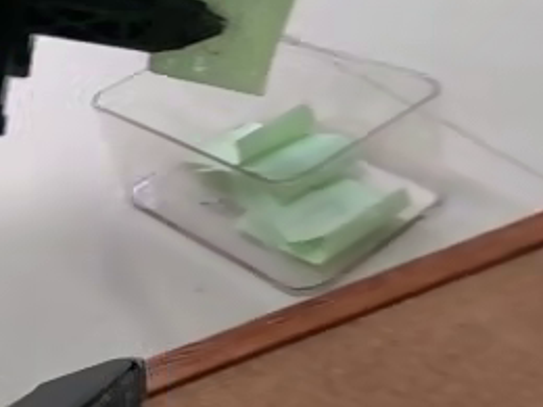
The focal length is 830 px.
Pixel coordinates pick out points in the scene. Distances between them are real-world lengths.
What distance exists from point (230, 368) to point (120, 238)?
133mm

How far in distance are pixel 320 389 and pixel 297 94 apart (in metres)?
0.214

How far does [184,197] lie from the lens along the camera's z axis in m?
0.419

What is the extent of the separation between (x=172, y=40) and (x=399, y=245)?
0.130 metres

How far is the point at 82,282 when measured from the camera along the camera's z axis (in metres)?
0.377

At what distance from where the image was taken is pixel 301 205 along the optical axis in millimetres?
379

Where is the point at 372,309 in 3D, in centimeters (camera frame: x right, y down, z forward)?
(3.7, 3.9, 30.1)

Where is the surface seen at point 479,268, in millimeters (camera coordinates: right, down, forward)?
(79, 25, 310)

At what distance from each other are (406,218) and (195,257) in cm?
9.8

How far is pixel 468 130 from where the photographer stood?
441 mm

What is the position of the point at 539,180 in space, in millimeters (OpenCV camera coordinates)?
(127, -10, 392)

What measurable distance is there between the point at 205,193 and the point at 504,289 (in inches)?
6.72

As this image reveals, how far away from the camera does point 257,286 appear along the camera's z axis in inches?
13.88

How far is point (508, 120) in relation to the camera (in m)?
0.442

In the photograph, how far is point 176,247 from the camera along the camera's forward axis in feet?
1.270

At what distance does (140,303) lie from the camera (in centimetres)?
35.7

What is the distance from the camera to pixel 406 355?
27.8 cm
